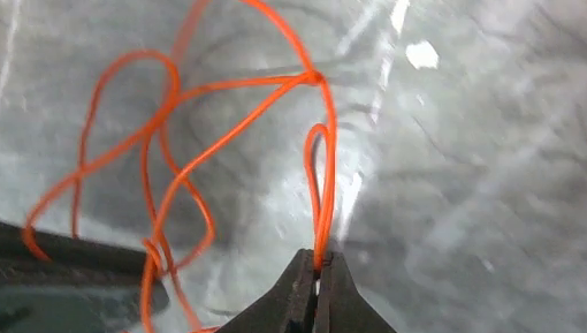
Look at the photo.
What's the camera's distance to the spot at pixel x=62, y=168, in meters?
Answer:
0.190 m
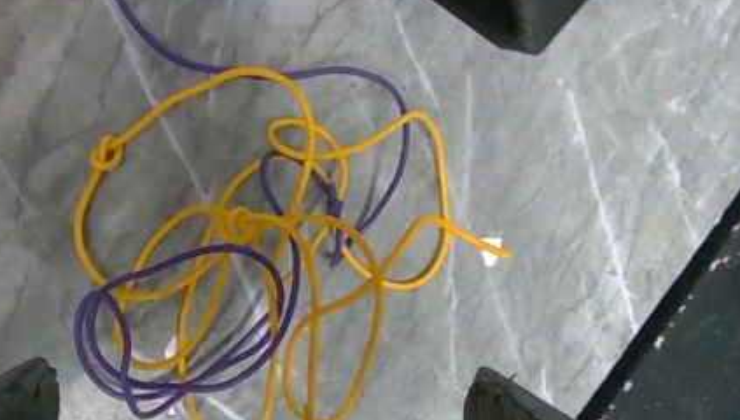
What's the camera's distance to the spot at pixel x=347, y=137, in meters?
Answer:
0.222 m
